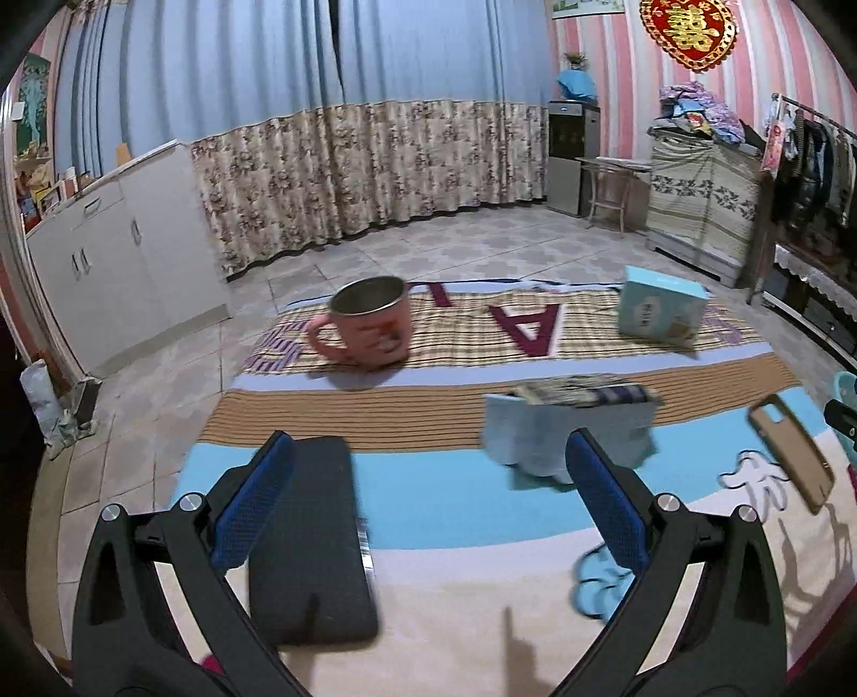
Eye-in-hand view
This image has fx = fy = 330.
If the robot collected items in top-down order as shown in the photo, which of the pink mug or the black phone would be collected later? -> the black phone
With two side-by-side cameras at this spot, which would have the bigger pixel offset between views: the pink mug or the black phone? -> the black phone
